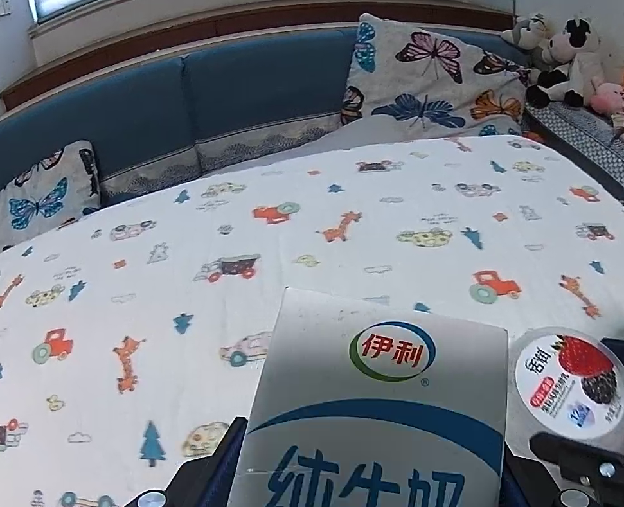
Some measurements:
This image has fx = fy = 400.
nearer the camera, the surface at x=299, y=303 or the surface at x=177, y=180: The surface at x=299, y=303
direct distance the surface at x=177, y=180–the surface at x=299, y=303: 1.158 m
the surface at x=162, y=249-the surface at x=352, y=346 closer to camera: The surface at x=352, y=346
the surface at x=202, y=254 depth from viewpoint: 0.349 m
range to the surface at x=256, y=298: 0.301 m
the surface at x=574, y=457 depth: 0.133 m
